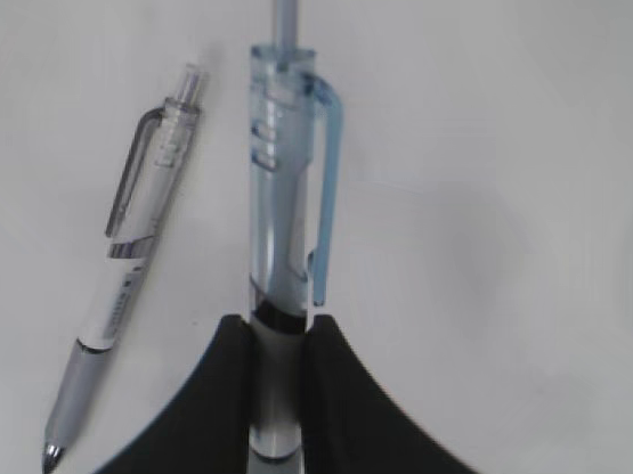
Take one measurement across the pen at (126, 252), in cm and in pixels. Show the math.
Real span: about 14.4 cm
Opposite edges: (57, 464), (187, 65)
Span in pixels = sqrt((187 - 57)^2 + (464 - 65)^2) = 420 px
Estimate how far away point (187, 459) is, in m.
0.069
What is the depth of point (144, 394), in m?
0.196
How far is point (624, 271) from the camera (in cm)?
18.5
